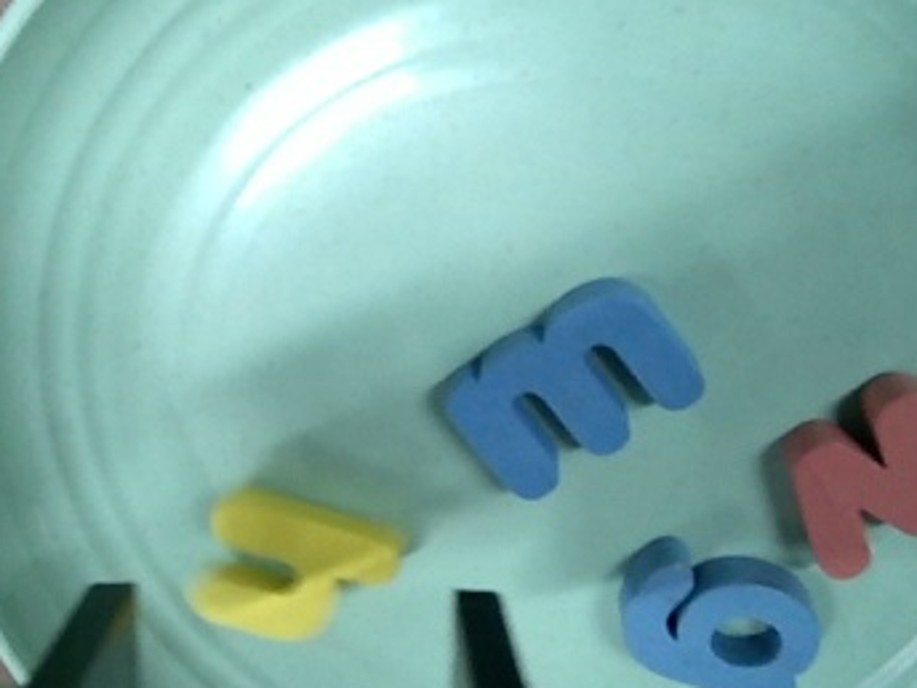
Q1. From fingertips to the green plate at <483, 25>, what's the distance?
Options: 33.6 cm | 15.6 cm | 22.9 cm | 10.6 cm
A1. 10.6 cm

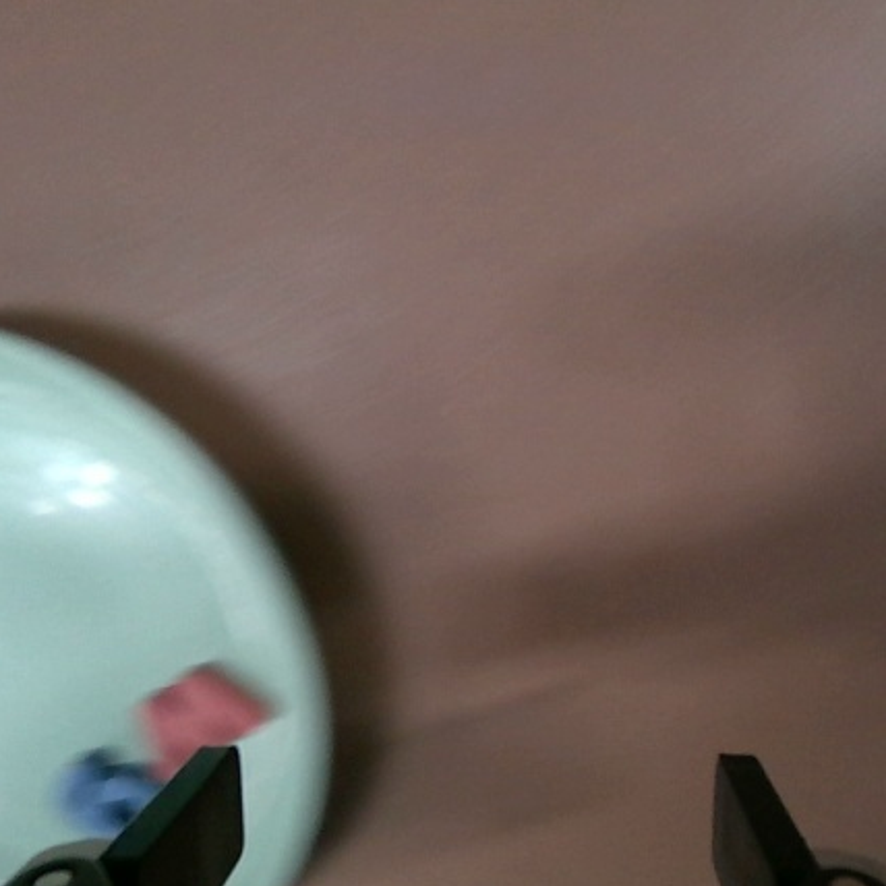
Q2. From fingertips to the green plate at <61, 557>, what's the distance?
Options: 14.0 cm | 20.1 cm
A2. 14.0 cm

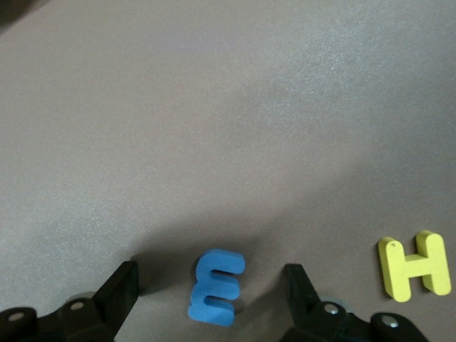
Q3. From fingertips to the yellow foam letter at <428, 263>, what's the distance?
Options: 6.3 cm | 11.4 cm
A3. 11.4 cm

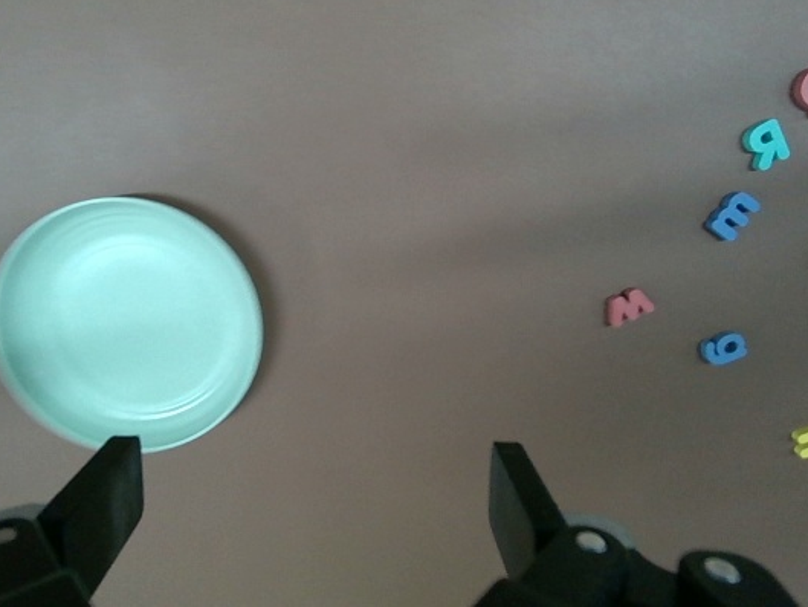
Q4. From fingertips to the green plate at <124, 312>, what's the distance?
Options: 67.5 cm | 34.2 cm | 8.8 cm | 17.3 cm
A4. 34.2 cm

